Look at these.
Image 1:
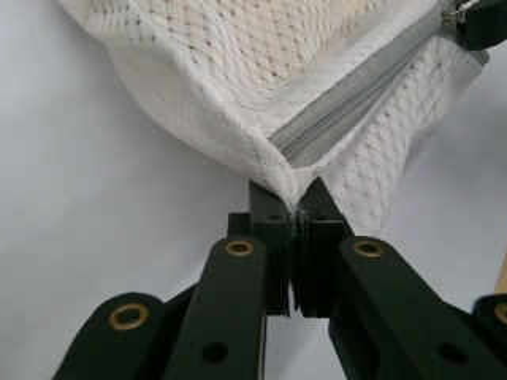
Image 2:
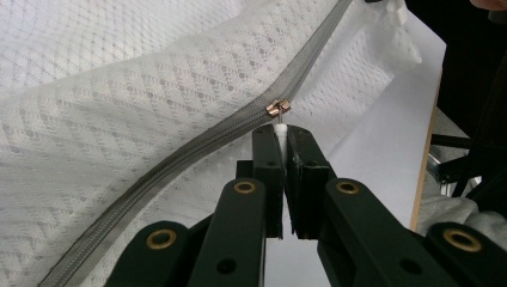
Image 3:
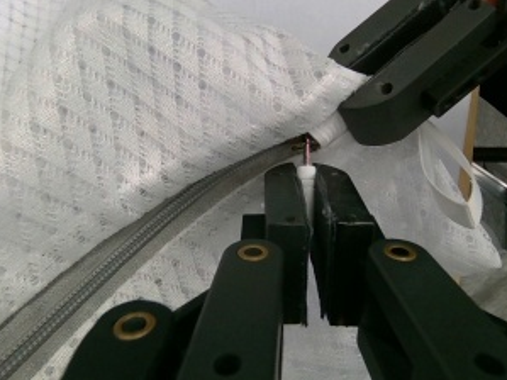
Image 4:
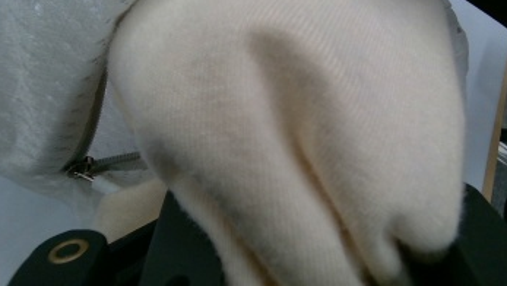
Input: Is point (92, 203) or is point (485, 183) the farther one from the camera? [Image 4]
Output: Point (485, 183).
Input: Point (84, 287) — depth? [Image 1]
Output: 14.9cm.
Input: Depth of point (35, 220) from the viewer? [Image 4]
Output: 16.0cm.
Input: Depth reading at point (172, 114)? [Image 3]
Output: 12.3cm.
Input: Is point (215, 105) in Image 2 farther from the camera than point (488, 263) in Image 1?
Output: No.
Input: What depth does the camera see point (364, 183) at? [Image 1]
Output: 15.5cm.
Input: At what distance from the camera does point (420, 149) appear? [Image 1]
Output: 26.0cm.
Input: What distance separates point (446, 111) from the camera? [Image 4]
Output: 6.1cm.
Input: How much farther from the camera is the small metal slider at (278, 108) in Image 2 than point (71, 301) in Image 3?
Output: 2.7cm.
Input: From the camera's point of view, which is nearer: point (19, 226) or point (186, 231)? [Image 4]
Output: Point (186, 231).
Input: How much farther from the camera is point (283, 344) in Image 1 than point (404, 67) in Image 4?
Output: 10.7cm.
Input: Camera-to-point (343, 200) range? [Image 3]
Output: 8.6cm.
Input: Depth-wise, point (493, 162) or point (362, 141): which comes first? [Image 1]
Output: Point (362, 141).
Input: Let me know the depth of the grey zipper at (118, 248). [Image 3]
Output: 11.5cm.
